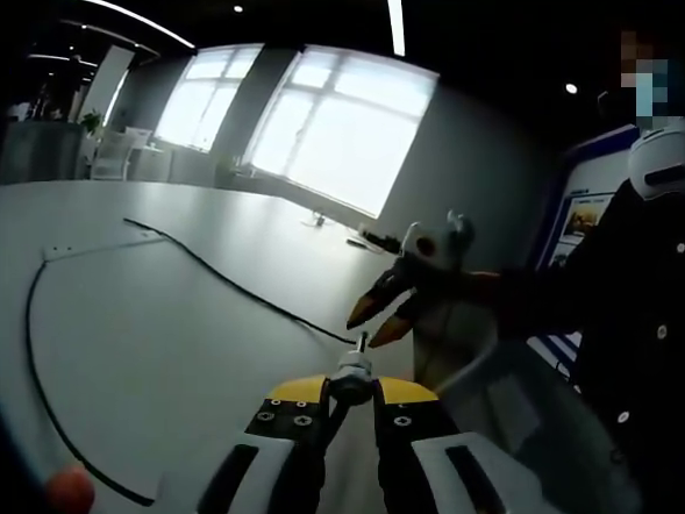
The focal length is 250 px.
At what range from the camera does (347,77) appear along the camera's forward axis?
2.344 m

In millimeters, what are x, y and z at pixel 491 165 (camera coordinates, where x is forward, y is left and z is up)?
(1950, -1426, 902)

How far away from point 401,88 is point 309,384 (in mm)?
2900

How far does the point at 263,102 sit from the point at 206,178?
169.6 centimetres

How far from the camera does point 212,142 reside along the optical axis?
2.949 meters

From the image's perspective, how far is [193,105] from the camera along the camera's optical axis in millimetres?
2983

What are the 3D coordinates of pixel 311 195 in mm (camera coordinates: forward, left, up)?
(2611, 343, 665)

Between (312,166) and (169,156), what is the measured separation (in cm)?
219.1

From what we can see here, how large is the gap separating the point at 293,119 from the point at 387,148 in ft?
4.004

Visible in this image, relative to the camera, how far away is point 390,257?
1.455 metres

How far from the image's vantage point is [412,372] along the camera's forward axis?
1.236 ft

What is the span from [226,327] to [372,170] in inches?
93.94

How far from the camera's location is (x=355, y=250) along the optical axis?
3.869 feet

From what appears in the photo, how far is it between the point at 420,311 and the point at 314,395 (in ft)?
0.720

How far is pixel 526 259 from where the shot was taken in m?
1.957

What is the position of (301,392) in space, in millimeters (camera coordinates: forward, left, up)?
(97, 19, -60)

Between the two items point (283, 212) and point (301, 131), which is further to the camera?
point (301, 131)

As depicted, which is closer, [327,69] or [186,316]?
[186,316]

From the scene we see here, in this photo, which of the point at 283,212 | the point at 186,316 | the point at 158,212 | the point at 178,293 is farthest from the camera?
the point at 283,212

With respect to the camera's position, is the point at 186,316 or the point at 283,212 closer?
the point at 186,316

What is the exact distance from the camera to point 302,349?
1.105ft

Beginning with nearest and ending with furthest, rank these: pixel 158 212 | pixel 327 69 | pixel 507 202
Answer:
pixel 158 212 < pixel 507 202 < pixel 327 69

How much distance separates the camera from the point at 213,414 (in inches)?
6.81
